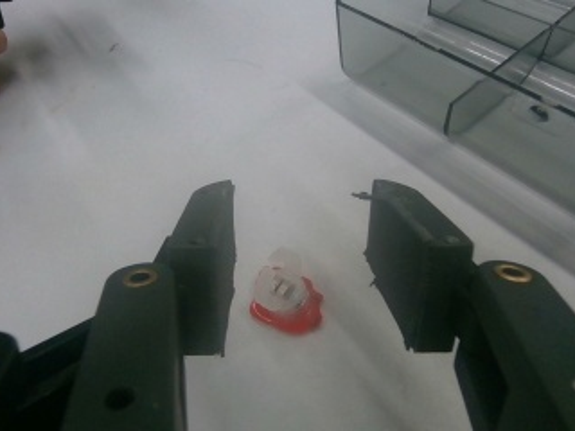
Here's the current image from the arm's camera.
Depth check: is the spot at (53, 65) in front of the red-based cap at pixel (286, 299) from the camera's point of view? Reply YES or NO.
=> NO
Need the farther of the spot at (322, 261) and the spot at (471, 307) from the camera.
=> The spot at (322, 261)
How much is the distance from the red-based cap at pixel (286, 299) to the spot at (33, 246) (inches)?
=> 5.0 inches
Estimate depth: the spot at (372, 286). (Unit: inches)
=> 5.5 inches
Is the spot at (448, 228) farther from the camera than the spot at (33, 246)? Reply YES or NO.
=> NO
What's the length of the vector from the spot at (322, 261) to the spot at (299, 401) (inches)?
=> 1.9 inches
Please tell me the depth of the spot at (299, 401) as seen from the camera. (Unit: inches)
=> 4.9 inches
